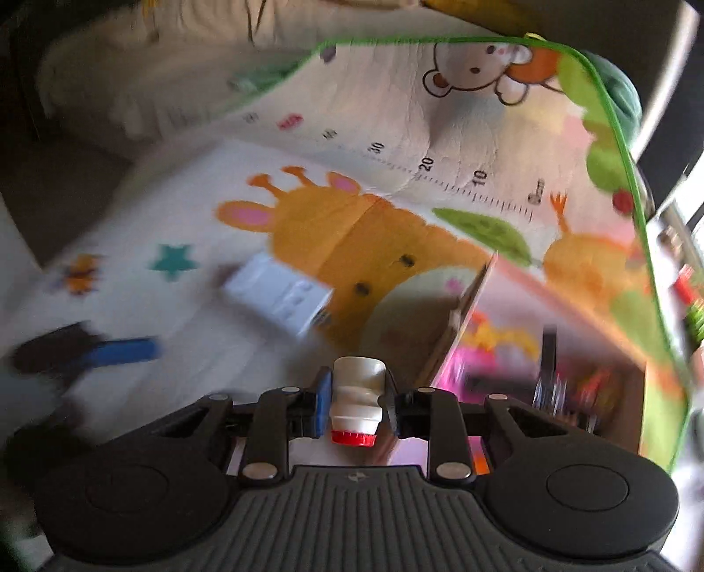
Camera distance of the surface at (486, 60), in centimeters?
40.0 centimeters.
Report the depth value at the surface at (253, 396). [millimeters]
223 millimeters.
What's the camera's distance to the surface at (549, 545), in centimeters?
3.3 centimeters.
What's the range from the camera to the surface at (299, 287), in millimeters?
262 millimeters.
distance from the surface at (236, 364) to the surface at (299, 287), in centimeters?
7.9 centimeters.
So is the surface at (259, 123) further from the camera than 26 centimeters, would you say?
Yep.
